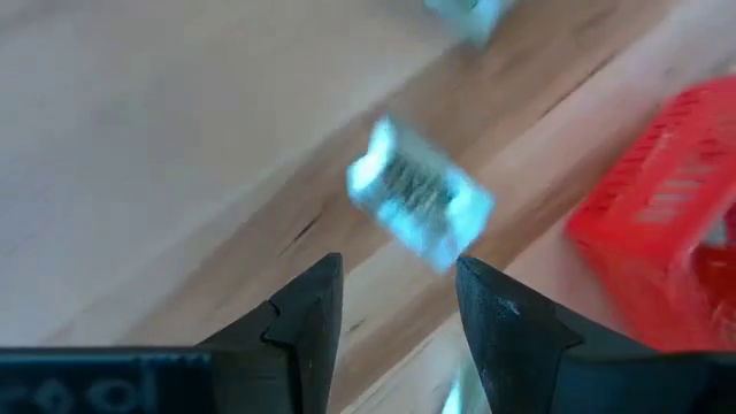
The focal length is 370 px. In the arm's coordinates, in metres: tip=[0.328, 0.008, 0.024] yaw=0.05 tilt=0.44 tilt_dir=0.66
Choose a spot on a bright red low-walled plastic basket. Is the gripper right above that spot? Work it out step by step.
Bright red low-walled plastic basket: at (658, 205)
Spot straight below the gripper: (371, 256)
Error right in the image ≈ 0.089 m
Error up in the image ≈ 0.019 m
Image right, in the arm's axes = (cos(yaw), sin(yaw)) = (cos(0.05), sin(0.05)) = (0.999, 0.050)
Image up, in the arm's axes = (-sin(yaw), cos(yaw)) = (-0.050, 0.999)
Move = error right · image right + error up · image up = 0.089 · (0.999, 0.050) + 0.019 · (-0.050, 0.999) = (0.088, 0.023) m
New position = tip + move = (0.328, 0.008) + (0.088, 0.023) = (0.416, 0.031) m
Length of the move = √(0.088² + 0.023²) = 0.091 m
Lined up (within 0.02 m)? 0.091 ≥ 0.02, so no
